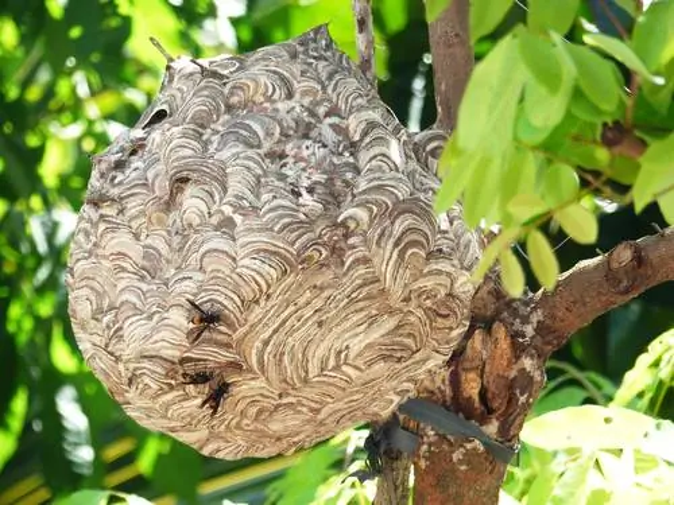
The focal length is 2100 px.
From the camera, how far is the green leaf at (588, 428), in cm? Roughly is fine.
165 cm
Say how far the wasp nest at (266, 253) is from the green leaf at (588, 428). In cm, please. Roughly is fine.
34 cm
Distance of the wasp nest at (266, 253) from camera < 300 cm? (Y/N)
Y
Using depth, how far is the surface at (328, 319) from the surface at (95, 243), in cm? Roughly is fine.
19 cm
